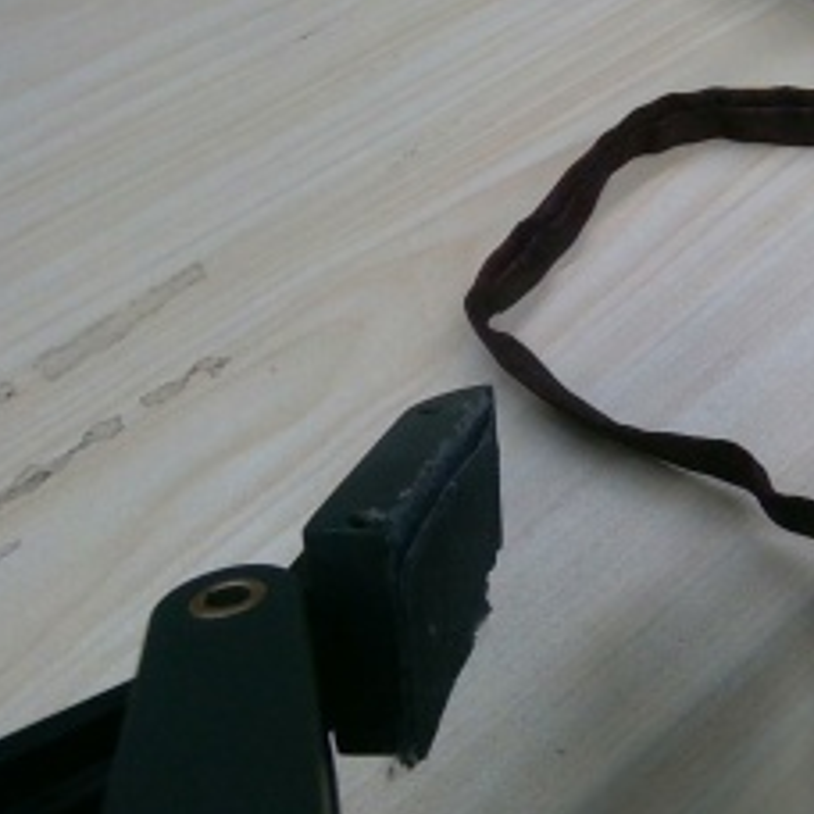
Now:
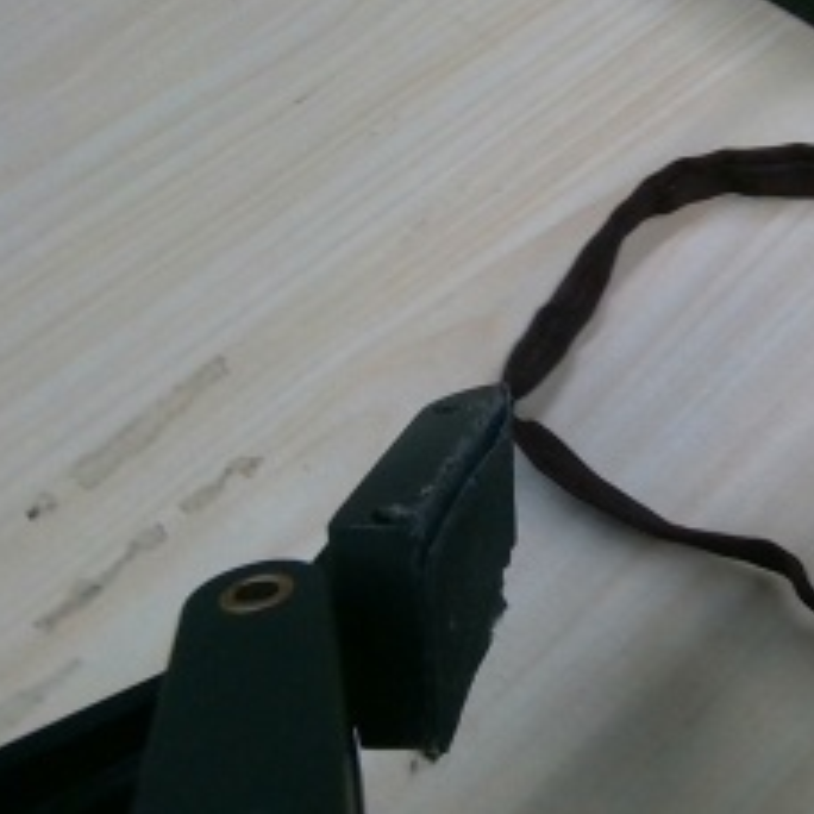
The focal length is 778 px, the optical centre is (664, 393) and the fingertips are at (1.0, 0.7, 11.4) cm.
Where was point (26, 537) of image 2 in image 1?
out of view
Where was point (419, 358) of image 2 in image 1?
[396, 274]
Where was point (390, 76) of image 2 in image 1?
[396, 19]
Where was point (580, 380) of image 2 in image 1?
[557, 299]
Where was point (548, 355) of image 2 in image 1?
[525, 273]
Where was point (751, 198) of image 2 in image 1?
[740, 143]
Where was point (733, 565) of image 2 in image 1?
[699, 480]
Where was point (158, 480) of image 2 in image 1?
[123, 374]
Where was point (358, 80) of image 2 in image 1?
[364, 21]
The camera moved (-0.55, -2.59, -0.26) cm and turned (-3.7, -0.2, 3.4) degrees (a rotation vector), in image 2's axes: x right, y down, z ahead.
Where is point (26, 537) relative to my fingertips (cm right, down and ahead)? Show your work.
In image 1: out of view, so can't triangulate
Depth ≈ 15.9 cm
Right of the camera ≈ -13.2 cm
Down from the camera ≈ 3.0 cm
Offset = (right, down, depth) - fingertips = (-13.2, 3.0, 15.9) - (1.0, 0.7, 11.4) = (-14.2, 2.3, 4.5) cm
Is that point where the fingertips would close? no
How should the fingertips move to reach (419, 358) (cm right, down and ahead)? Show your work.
In image 1: (396, 274)
Lens distortion: small
With the camera's turn undone = (396, 274) rotated by (3.7, 0.2, -3.4) degrees = (388, 238)
Disparity in y = 238 - 358 = -120 px
Pixels from centre = 238 - 393 = -155 px
Depth = (focal length · move down - pixels from centre · move ahead) / disparity = (778 · (-2.59) - (-155) · (-0.26)) / (-120) = (-2015.02 - 40.3) / (-120) = -2055.32 / (-120) = 17.1 cm
Right of the camera = (x - centre x) · depth / focal length = (419 - 664) · 17.1 / 778 = -5.4 cm
Down from the camera = (y - centre y) · depth / focal length = (358 - 393) · 17.1 / 778 = -0.8 cm
Offset = (right, down, depth) - fingertips = (-5.4, -0.8, 17.1) - (1.0, 0.7, 11.4) = (-6.4, -1.5, 5.7) cm
Is that point where the fingertips would close? no
